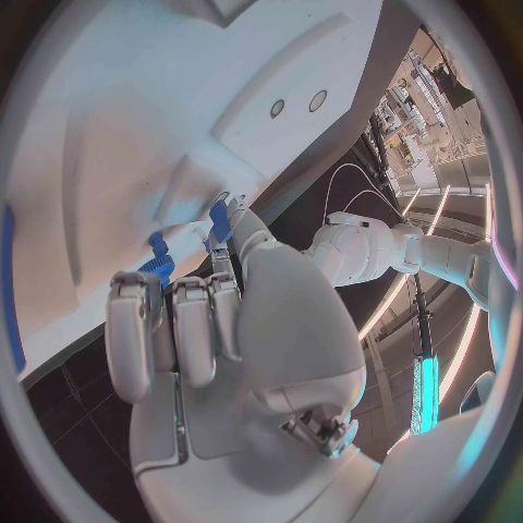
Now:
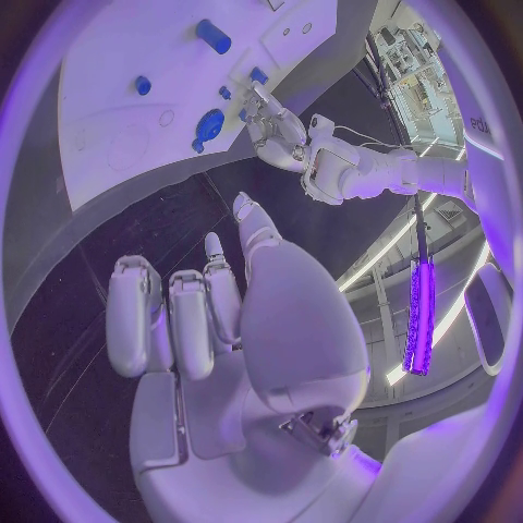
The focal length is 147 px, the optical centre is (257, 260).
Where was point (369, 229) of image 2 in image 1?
[364, 307]
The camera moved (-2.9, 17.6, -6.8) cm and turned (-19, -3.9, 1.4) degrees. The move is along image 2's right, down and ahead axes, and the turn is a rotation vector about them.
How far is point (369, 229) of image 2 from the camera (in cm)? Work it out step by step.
Match in image 1: (364, 307)
Lens distortion: too large to triangulate
Depth ≈ 106.1 cm
